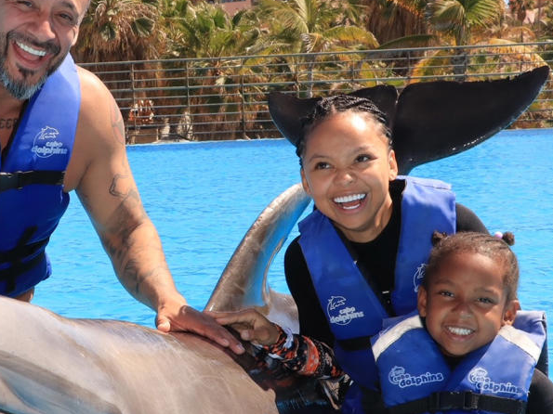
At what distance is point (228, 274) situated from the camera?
3.33 metres

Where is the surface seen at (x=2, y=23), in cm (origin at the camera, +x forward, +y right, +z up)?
(293, -88, 59)

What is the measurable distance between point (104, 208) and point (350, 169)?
0.99 metres

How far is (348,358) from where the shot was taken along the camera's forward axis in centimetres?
319

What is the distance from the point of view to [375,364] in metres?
3.08

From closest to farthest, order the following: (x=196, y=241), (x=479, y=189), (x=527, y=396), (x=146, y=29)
(x=527, y=396), (x=196, y=241), (x=479, y=189), (x=146, y=29)

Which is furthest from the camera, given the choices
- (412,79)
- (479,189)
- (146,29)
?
(146,29)

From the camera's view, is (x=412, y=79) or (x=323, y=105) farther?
(x=412, y=79)

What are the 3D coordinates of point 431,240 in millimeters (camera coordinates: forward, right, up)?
(3096, 506, -111)

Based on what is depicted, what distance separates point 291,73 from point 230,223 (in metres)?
11.5

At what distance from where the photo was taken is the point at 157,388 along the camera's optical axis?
2.03 metres

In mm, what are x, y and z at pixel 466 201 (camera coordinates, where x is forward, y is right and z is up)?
(12824, 2554, 69)

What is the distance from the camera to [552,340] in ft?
23.8

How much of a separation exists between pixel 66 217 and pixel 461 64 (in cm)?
1144

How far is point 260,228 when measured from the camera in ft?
11.6

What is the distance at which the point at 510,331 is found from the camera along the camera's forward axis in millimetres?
2972

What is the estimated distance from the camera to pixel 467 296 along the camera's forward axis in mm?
2873

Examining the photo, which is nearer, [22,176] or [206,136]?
[22,176]

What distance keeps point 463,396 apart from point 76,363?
4.82 feet

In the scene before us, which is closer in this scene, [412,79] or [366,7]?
[412,79]

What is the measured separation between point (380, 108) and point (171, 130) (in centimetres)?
2197

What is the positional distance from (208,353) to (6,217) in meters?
1.11

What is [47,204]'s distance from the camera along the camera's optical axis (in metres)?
3.24
